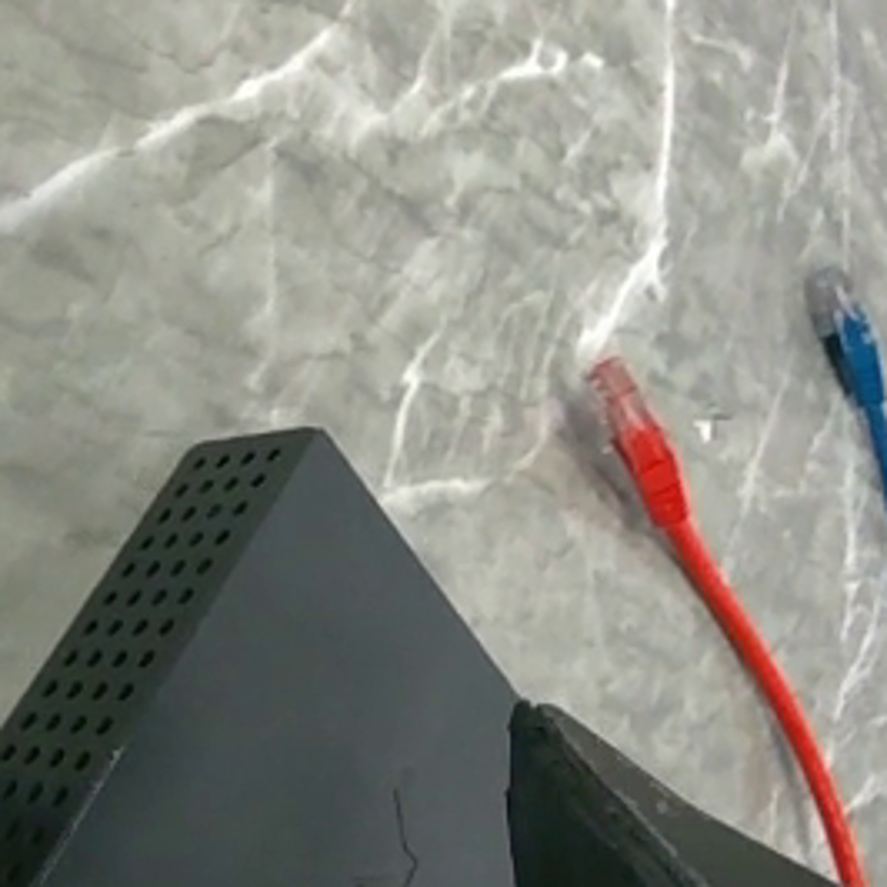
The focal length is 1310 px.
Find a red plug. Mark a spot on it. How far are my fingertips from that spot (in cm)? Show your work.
Where the fingertips would meet: pixel (240, 724), depth: about 14.9 cm
Red plug: pixel (635, 428), depth: about 27.9 cm
Ahead = object depth - fingertip depth = 27.9 - 14.9 = 13.0 cm
Right of the fingertips: about 7.9 cm
Down from the fingertips: about -4.8 cm
Distance = sqrt(ahead^2 + right^2 + down^2) = sqrt(13.0^2 + 7.9^2 + (-4.8)^2) = 16.0 cm
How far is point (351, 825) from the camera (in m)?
0.176
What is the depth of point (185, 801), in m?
0.156
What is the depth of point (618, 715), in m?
0.277
